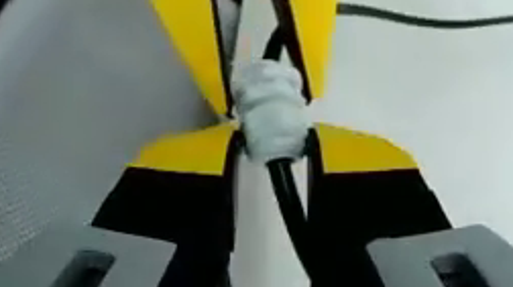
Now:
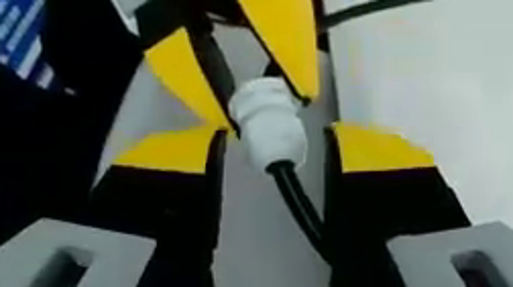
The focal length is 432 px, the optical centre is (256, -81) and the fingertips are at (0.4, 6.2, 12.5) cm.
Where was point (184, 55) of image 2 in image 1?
[197, 2]
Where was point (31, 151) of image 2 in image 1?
out of view
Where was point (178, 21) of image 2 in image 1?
out of view
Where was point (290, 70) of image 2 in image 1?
[310, 65]
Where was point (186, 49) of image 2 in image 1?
out of view
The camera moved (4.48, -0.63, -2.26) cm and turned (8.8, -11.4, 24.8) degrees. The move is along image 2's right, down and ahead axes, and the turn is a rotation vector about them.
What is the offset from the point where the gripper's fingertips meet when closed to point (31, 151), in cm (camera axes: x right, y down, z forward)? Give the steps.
In image 1: out of view, so can't triangulate
Depth by eye ≈ 25.2 cm
Right of the camera ≈ -16.6 cm
Down from the camera ≈ 17.1 cm
Offset = (right, down, depth) − fingertips = (-16.6, 17.1, 25.2) − (0.4, 6.2, 12.5) = (-17.0, 10.9, 12.7) cm
If I closed now, would that point be between the fingertips? no
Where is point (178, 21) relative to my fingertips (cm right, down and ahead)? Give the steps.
In image 1: out of view, so can't triangulate
Depth by eye ≈ 16.6 cm
Right of the camera ≈ -3.1 cm
Down from the camera ≈ 4.1 cm
Offset = (right, down, depth) − fingertips = (-3.1, 4.1, 16.6) − (0.4, 6.2, 12.5) = (-3.5, -2.1, 4.1) cm
If I closed now, would that point be between the fingertips? no
